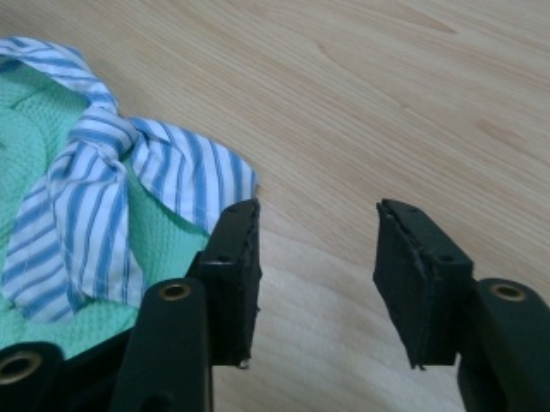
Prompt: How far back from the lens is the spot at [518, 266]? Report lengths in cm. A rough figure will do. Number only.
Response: 14

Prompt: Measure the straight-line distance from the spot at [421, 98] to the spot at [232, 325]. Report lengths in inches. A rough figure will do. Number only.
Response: 6

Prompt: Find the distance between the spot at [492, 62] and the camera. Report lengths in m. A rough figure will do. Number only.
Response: 0.19

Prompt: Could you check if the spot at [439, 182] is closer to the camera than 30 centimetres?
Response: Yes

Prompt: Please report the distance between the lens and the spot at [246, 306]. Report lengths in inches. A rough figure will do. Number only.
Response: 3

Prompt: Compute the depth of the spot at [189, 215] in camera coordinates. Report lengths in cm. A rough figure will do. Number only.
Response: 14

